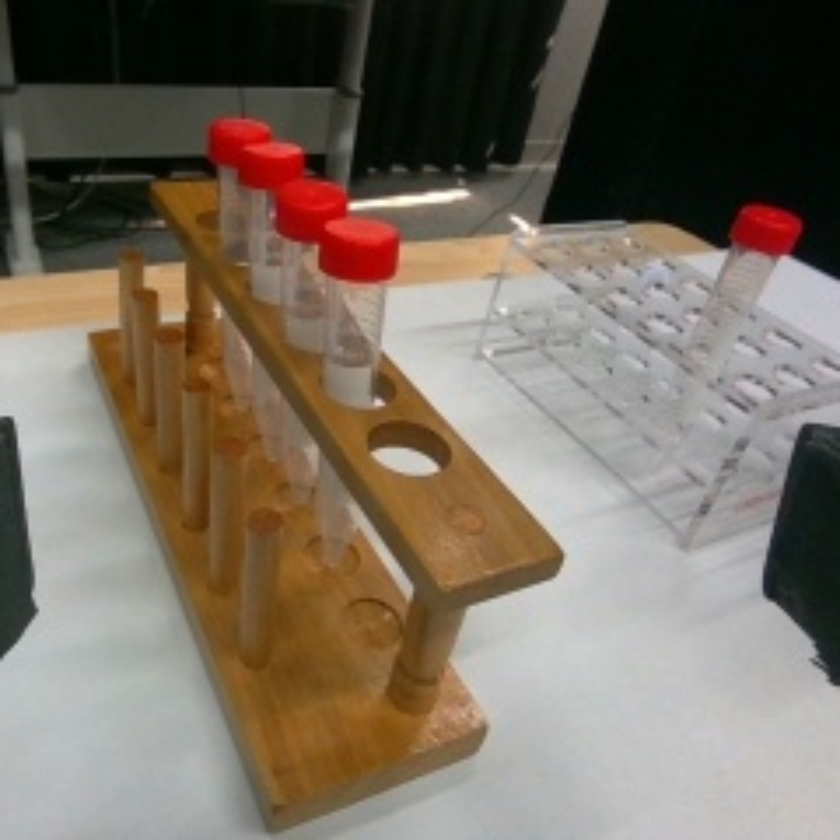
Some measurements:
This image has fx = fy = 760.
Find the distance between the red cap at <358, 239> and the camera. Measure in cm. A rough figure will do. It's about 19 cm away.
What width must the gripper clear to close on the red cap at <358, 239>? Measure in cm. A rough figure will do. Around 2 cm, I'd say.
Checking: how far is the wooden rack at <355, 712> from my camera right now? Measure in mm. It's roughly 216 mm from the lens.
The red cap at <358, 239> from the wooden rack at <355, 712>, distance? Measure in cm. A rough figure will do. ~13 cm
